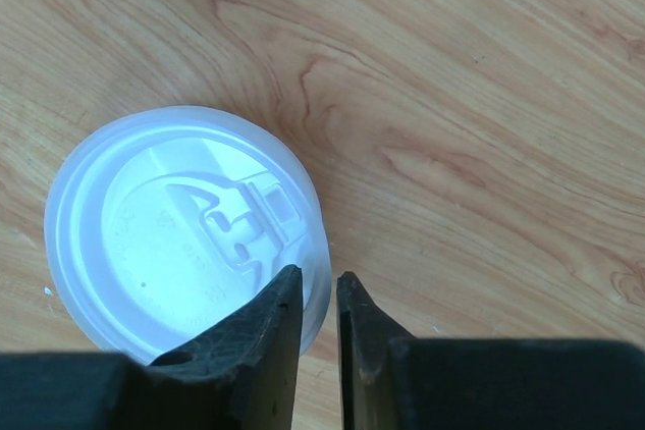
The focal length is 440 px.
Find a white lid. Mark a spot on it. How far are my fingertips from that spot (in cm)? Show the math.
Where the fingertips would meet: pixel (318, 275), depth ≈ 14.9 cm
White lid: pixel (182, 205), depth ≈ 14.9 cm
Ahead = object depth − fingertip depth = 14.9 − 14.9 = 0.0 cm
Right of the fingertips ≈ -4.6 cm
Down from the fingertips ≈ -2.4 cm
Straight-line distance = √(ahead² + right² + down²) = √(0.0² + (-4.6)² + (-2.4)²) = 5.2 cm
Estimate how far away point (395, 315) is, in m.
0.201
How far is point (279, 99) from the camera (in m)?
0.171
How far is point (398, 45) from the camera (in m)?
0.168
